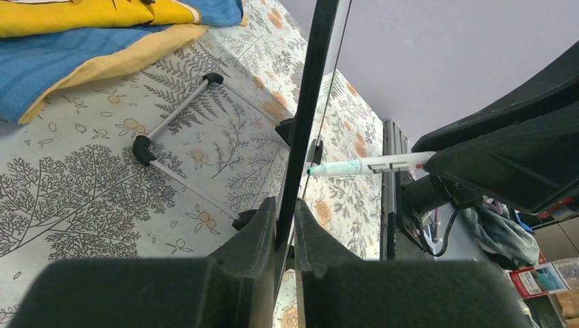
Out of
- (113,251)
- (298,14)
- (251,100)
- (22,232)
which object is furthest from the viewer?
(298,14)

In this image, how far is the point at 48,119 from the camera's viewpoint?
194 mm

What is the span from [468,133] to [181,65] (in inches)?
11.06

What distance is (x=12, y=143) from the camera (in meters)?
0.173

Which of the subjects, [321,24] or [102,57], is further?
[102,57]

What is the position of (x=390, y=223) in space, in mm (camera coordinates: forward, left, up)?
(473, -161, -92)

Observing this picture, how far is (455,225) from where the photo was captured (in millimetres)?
735

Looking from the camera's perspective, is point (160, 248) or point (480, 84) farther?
point (480, 84)

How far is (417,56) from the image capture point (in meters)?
0.704

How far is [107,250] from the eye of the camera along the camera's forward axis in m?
0.180

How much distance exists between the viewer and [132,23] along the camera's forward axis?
26.3 centimetres

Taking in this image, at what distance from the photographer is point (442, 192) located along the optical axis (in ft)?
1.689

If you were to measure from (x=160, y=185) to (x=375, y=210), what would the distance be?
0.344 metres

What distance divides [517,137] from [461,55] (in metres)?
0.643

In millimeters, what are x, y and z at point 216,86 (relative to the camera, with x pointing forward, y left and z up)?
(342, 86, 94)

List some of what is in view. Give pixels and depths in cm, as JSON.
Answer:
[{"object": "marker", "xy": [362, 165], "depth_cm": 16.5}]

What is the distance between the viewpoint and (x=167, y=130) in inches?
10.25

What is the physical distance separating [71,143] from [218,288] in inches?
8.58
